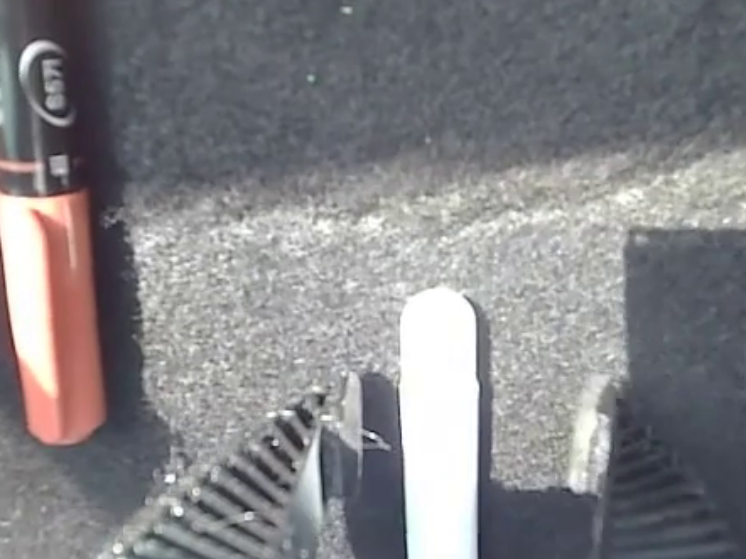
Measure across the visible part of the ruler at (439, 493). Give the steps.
Real span ≈ 1.3 cm
Edges: (403, 496), (477, 491)
Span in the image = sqrt((477 - 403)^2 + (496 - 491)^2) = 74 px
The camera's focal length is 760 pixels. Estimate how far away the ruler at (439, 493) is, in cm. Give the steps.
Distance from the camera = focal length * real span / span in the image = 760 * 1.3 / 74 = 13.4 cm
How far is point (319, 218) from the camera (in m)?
0.12
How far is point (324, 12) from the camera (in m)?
0.12
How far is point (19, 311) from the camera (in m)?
0.12
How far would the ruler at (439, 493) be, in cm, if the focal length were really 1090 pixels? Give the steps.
Distance from the camera = focal length * real span / span in the image = 1090 * 1.3 / 74 = 19.1 cm
